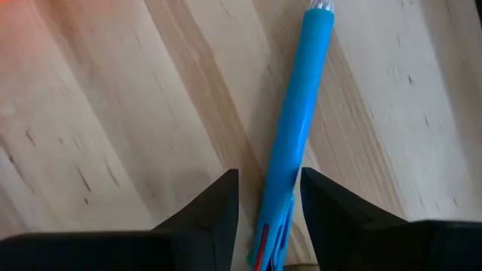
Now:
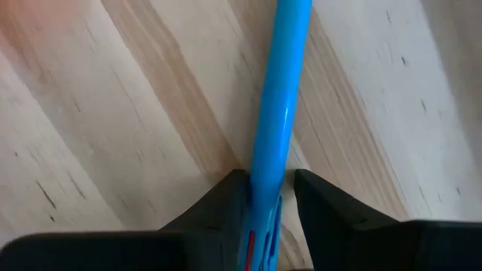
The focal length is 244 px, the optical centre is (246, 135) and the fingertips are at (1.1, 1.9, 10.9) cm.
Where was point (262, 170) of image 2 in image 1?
[277, 169]
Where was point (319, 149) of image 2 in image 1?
[330, 154]
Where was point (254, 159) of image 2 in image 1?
[271, 160]
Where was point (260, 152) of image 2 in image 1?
[279, 153]
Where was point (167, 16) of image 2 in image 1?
[206, 30]
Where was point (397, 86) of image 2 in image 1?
[403, 102]
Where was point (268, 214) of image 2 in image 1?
[281, 209]
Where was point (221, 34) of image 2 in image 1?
[251, 47]
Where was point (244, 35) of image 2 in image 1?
[271, 50]
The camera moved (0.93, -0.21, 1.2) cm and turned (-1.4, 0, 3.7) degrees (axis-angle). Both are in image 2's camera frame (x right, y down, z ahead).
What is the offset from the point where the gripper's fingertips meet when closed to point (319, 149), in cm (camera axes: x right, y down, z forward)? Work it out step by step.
Match in image 1: (330, 154)
Lens distortion: small
Without the rotation = (330, 154) rotated by (1.4, 0, -3.7) degrees = (331, 143)
Parallax in x = 331 - 319 = 12 px
Pixels from centre = 331 - 246 = 85 px
Depth = (focal length * move right - pixels from centre * move ahead) / parallax = (244 * 0.93 - 85 * 1.2) / 12 = (226.92 - 102) / 12 = 124.92 / 12 = 10.4 cm
Right of the camera = (x - centre x) * depth / focal length = (319 - 246) * 10.4 / 244 = 3.1 cm
Down from the camera = (y - centre y) * depth / focal length = (149 - 135) * 10.4 / 244 = 0.6 cm
Offset = (right, down, depth) - fingertips = (3.1, 0.6, 10.4) - (1.1, 1.9, 10.9) = (2.0, -1.3, -0.5) cm
Would the fingertips close on that exact spot? maybe
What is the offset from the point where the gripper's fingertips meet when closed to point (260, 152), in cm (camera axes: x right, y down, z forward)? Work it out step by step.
Match in image 1: (279, 153)
Lens distortion: small
Without the rotation = (279, 153) rotated by (1.4, 0, -3.7) degrees = (280, 145)
Parallax in x = 280 - 260 = 20 px
Pixels from centre = 280 - 246 = 34 px
Depth = (focal length * move right - pixels from centre * move ahead) / parallax = (244 * 0.93 - 34 * 1.2) / 20 = (226.92 - 40.8) / 20 = 186.12 / 20 = 9.3 cm
Right of the camera = (x - centre x) * depth / focal length = (260 - 246) * 9.3 / 244 = 0.5 cm
Down from the camera = (y - centre y) * depth / focal length = (152 - 135) * 9.3 / 244 = 0.6 cm
Offset = (right, down, depth) - fingertips = (0.5, 0.6, 9.3) - (1.1, 1.9, 10.9) = (-0.6, -1.3, -1.6) cm
Would the fingertips close on that exact spot? maybe
